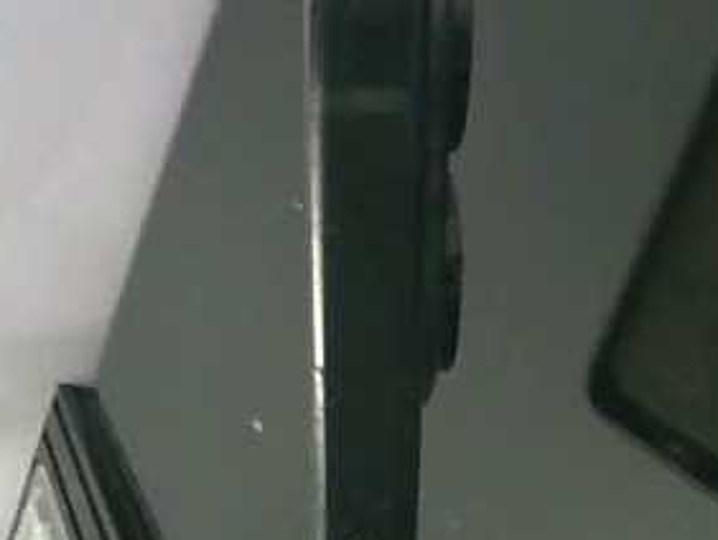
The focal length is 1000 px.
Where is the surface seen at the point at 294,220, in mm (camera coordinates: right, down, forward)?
(-34, -25, 517)

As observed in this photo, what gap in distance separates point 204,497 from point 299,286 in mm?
137

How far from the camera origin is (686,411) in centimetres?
28.3

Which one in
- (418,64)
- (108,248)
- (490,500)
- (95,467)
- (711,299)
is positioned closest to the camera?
(418,64)

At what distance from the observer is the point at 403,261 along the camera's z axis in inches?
2.56

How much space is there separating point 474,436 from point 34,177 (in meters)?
0.472

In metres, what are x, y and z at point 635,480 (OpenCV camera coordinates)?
(0.083, 0.063, 0.297)

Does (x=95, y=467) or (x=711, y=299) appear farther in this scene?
(x=95, y=467)

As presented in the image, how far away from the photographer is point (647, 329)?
0.987 ft

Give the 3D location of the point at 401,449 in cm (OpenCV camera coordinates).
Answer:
(0.3, 1.3, 6.9)

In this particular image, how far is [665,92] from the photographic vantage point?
32.0 cm

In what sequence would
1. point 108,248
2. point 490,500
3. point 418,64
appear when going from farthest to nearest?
point 108,248 > point 490,500 > point 418,64

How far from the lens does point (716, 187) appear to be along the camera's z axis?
0.952 ft

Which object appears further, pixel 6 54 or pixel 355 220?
pixel 6 54

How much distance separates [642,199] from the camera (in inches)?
12.55

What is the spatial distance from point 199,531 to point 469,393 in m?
0.233

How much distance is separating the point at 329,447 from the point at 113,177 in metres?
0.706

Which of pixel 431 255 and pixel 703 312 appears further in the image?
pixel 703 312

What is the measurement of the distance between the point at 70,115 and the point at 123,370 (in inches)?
7.37

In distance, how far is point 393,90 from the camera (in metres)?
0.061

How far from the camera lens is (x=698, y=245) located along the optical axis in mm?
292

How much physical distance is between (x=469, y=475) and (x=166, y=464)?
0.929 feet

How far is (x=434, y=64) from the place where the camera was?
2.48 inches
